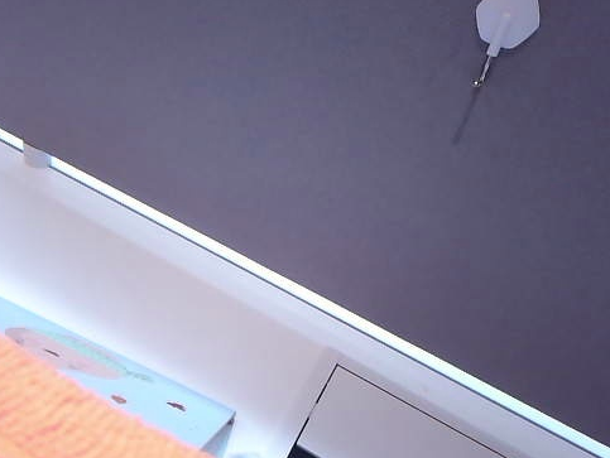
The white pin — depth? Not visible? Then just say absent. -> 30.1 cm.
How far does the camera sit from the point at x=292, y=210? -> 41.4 cm.
